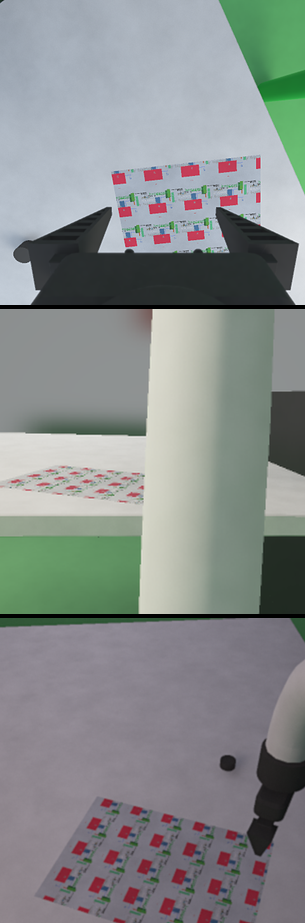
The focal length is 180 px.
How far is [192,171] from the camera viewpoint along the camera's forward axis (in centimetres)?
24.8

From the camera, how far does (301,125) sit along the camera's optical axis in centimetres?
80.4

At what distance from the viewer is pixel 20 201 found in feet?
0.908

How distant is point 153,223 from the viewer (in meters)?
0.270

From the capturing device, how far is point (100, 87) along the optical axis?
0.233m

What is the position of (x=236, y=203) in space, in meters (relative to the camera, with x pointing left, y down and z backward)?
(-0.125, 0.075, -0.254)

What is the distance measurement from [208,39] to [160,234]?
275 mm

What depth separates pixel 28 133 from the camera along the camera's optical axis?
0.253m

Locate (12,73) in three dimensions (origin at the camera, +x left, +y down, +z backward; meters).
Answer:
(0.173, -0.098, -0.237)

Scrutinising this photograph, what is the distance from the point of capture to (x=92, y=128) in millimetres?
245

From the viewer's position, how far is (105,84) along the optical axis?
23.1cm

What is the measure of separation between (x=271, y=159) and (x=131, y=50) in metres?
0.235

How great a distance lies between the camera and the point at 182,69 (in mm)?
221

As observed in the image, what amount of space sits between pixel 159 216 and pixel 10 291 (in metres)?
0.284

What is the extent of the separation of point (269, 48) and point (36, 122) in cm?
92.8

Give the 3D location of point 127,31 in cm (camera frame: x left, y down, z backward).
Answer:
(2.9, -14.4, -21.6)
